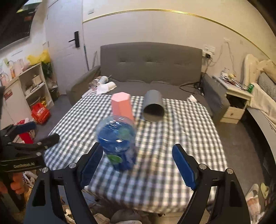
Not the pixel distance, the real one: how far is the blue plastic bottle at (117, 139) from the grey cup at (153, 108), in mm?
242 mm
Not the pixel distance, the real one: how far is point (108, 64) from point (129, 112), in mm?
1044 mm
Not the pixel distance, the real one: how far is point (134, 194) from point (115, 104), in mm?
215 mm
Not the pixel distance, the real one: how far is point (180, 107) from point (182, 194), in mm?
310 mm
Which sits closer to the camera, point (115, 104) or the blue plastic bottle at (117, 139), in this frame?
the blue plastic bottle at (117, 139)
